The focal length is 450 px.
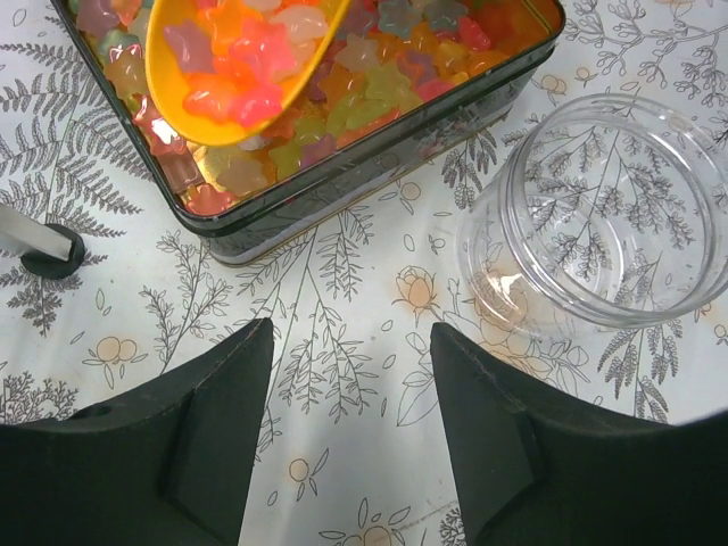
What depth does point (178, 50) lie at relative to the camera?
0.148m

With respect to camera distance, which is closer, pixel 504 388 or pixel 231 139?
pixel 504 388

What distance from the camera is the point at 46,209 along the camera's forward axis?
7.77 inches

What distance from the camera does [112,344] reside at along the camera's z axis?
0.610 feet

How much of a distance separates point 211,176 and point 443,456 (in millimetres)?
154

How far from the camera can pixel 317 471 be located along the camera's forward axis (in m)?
0.180

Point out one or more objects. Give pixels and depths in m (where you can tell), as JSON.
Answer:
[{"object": "tin", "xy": [387, 171], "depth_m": 0.194}, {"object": "clear jar", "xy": [609, 217]}, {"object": "table", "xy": [104, 330], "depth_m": 0.187}]

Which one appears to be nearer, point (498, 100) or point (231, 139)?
point (231, 139)

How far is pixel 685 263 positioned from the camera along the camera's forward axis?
213 mm

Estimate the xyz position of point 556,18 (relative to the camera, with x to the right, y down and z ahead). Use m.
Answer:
(0.081, -0.104, 0.177)

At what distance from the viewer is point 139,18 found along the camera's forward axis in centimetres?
21.2

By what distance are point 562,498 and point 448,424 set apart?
2.63 inches

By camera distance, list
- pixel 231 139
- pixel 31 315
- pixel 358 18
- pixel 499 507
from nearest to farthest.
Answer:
pixel 499 507, pixel 231 139, pixel 31 315, pixel 358 18

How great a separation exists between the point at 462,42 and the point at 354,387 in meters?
0.174

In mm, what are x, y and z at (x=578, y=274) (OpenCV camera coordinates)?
(104, -1, 207)

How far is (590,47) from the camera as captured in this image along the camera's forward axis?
0.239m

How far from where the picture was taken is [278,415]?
18.4 cm

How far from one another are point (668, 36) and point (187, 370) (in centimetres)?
30.0
